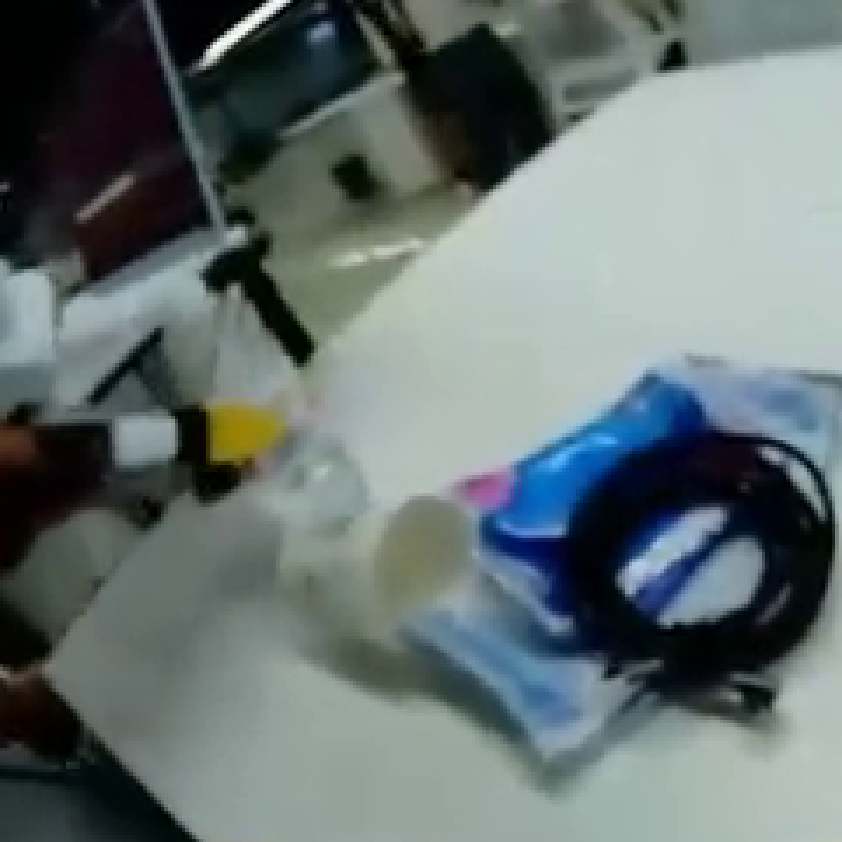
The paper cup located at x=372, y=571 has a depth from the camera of 30.0 centimeters.
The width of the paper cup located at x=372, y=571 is 5.8 centimeters.
